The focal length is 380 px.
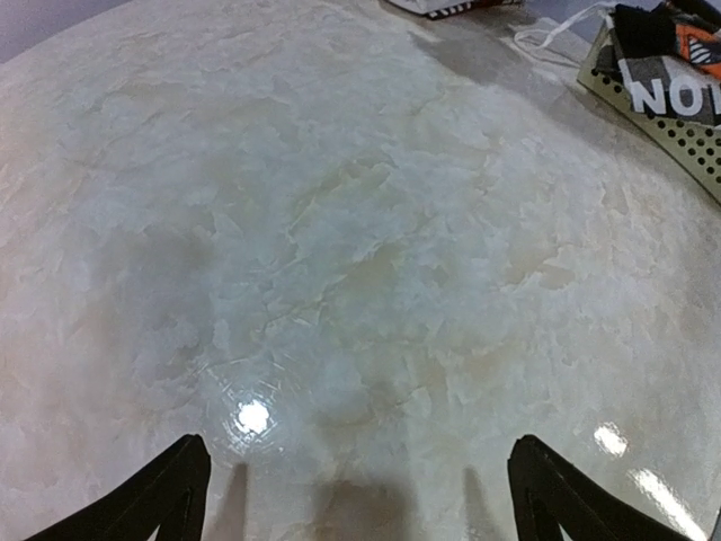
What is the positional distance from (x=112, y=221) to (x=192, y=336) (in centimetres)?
8.3

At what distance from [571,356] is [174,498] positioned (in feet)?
0.61

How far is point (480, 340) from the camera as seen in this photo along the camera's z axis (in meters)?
0.17

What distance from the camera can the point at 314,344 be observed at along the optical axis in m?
0.16

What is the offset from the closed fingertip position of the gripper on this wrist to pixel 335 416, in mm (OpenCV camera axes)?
(-10, 9, 55)

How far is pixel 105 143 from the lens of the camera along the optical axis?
0.20 meters

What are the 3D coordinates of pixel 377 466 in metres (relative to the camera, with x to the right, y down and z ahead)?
(0.008, 0.080, 0.139)

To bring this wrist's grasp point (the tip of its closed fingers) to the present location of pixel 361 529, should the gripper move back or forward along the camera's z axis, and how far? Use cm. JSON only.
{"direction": "forward", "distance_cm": 3.3}

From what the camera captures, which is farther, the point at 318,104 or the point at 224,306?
the point at 318,104

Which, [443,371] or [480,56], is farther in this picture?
[480,56]

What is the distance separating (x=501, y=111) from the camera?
0.27m

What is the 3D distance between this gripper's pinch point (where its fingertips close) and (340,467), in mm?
53

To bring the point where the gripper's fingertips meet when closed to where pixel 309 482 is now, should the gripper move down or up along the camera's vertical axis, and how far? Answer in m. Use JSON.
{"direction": "down", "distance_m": 0.032}

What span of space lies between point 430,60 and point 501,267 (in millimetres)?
205

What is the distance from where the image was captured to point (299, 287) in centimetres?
17.4

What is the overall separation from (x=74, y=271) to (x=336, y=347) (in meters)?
0.14

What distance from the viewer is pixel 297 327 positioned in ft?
0.54

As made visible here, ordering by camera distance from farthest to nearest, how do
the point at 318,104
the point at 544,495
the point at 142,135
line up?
1. the point at 318,104
2. the point at 142,135
3. the point at 544,495

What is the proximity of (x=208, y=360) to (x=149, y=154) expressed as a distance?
5.25 inches

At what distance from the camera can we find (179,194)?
0.19 m

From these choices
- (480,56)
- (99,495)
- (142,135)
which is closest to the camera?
(99,495)

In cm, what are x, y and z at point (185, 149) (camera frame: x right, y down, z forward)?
(-10.3, -6.9, 20.8)

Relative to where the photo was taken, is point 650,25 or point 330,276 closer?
point 330,276

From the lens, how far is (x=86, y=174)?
7.46 inches

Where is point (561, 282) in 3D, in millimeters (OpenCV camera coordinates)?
(116, 10, 197)

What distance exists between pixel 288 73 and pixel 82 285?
0.20 metres

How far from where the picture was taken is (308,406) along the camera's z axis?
0.15 meters
